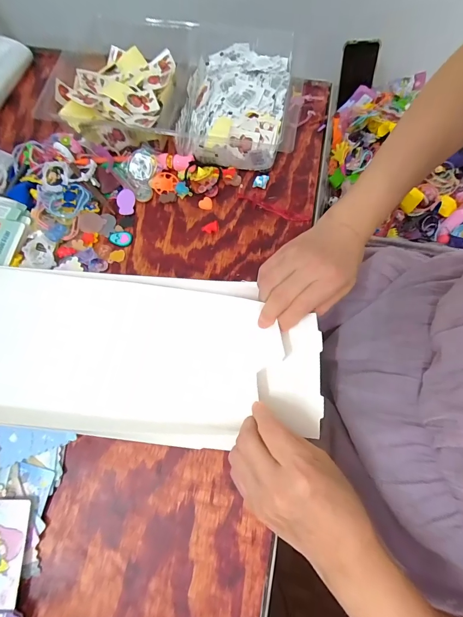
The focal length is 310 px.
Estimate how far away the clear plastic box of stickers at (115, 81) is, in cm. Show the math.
Opposite edges: (45, 83), (188, 83)
Physical size ≈ 19.7 cm
Apparent size = 188 − 45 = 143 px
Distance = focal length × physical size / apparent size = 310 × 19.7 / 143 = 42.7 cm
